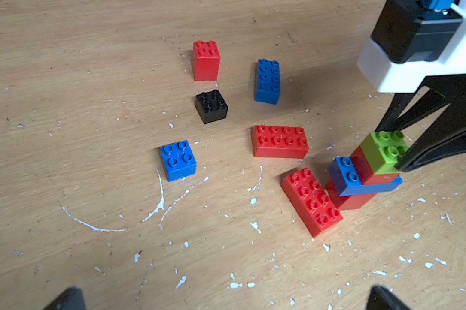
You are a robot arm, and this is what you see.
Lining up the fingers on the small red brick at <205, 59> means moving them 1.5 cm to the left and 0.1 cm up.
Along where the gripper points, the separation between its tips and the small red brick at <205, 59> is 31.5 cm.
